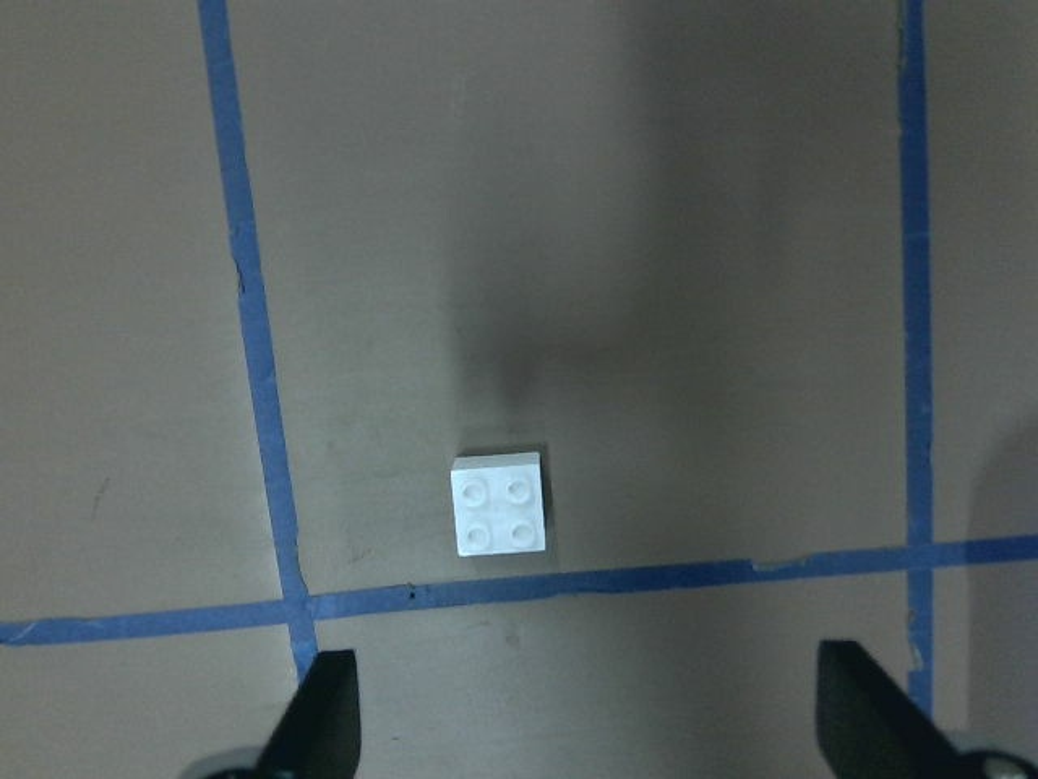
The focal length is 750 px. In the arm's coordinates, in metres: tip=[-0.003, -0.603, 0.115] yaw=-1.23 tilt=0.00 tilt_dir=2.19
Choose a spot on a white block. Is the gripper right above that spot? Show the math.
White block: pixel (498, 499)
Where the gripper would land: (559, 506)
Error right in the picture ~ -0.023 m
Error up in the picture ~ 0.008 m
Picture right, in the arm's axes = (cos(yaw), sin(yaw)) = (cos(-1.23), sin(-1.23)) = (0.334, -0.942)
Picture up, in the arm's axes = (-sin(yaw), cos(yaw)) = (0.942, 0.334)
Move = error right * picture right + error up * picture up = -0.023 * (0.334, -0.942) + 0.008 * (0.942, 0.334) = (0.000, 0.024) m
Goal = tip + move = (-0.003, -0.603) + (0.000, 0.024) = (-0.003, -0.579) m
Distance to move = sqrt(0.000**2 + 0.024**2) = 0.024 m
Lined up (within 0.02 m)? 0.024 >= 0.02, so no
